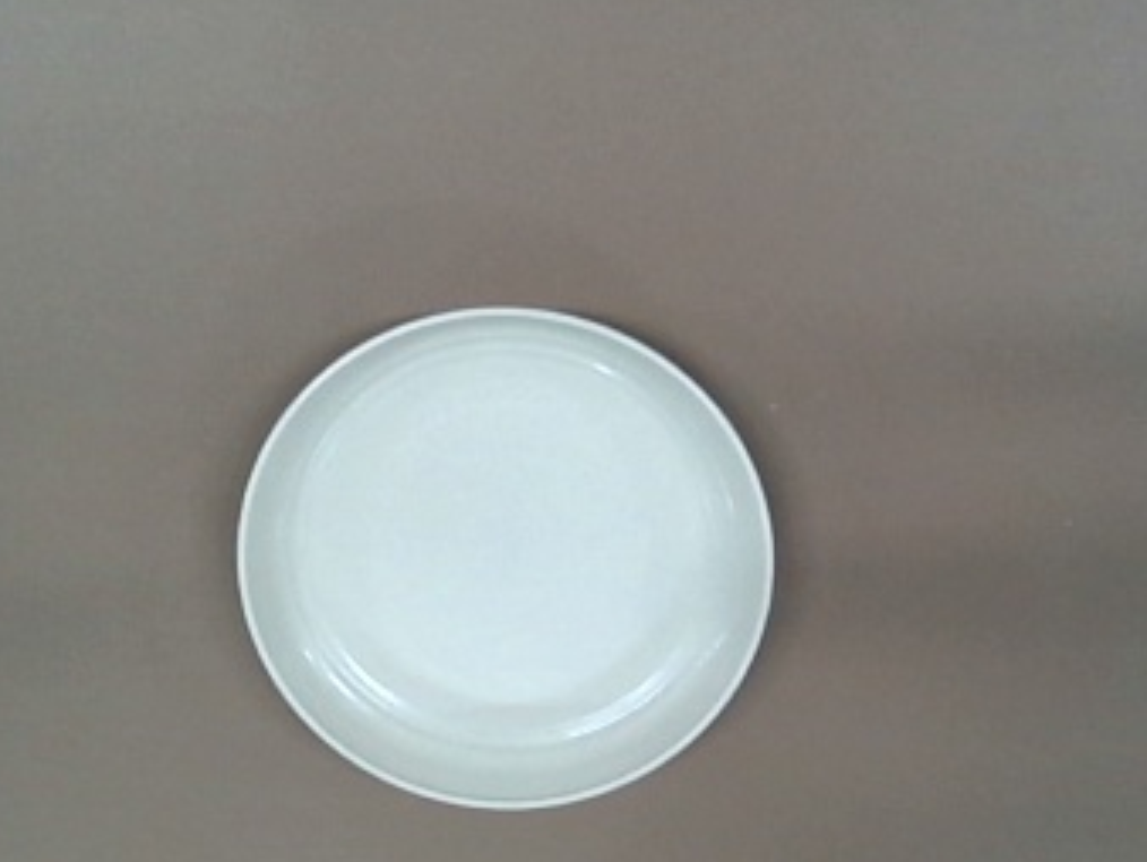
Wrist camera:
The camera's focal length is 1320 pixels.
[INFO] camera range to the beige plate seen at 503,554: 509 mm
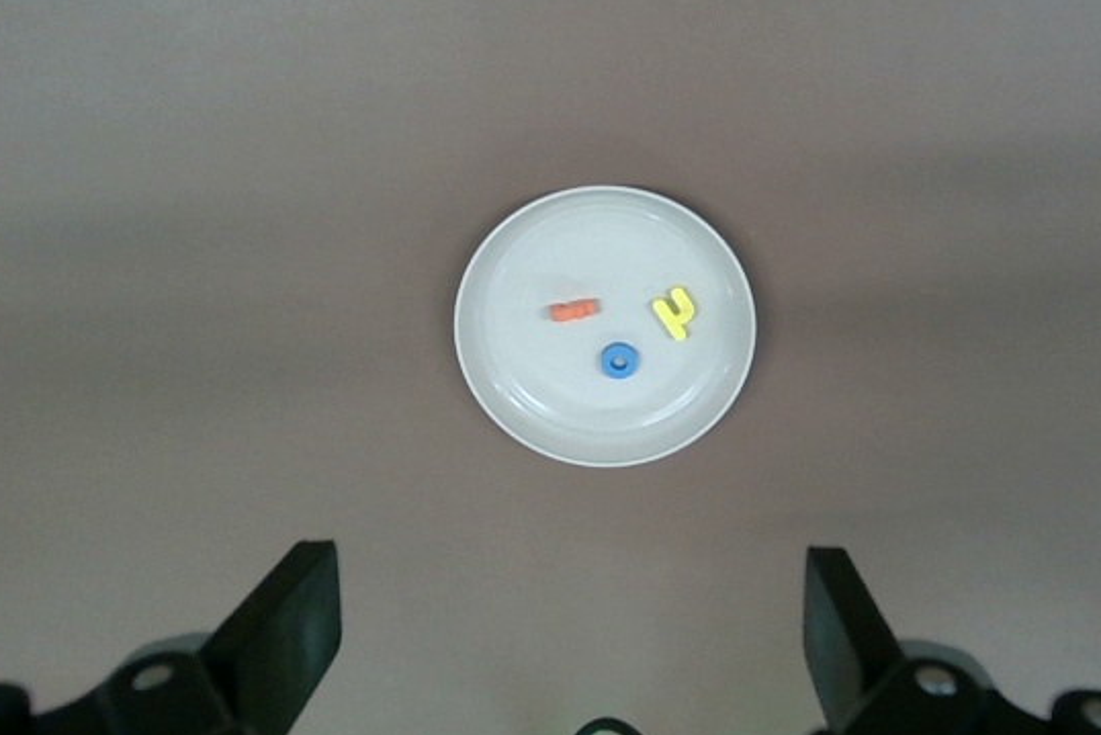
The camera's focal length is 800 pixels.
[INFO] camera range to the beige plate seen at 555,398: 558 mm
